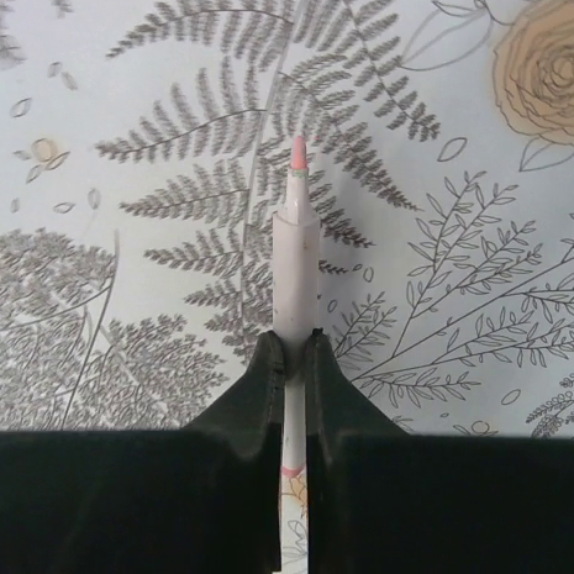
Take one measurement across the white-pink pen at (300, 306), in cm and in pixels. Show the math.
Physical span ≈ 1.2 cm
Edges: (273, 306), (316, 307)
Apparent span = sqrt((316 - 273)^2 + (307 - 306)^2) = 43 px
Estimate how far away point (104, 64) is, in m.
0.145
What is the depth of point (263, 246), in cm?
16.1
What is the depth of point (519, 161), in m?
0.140
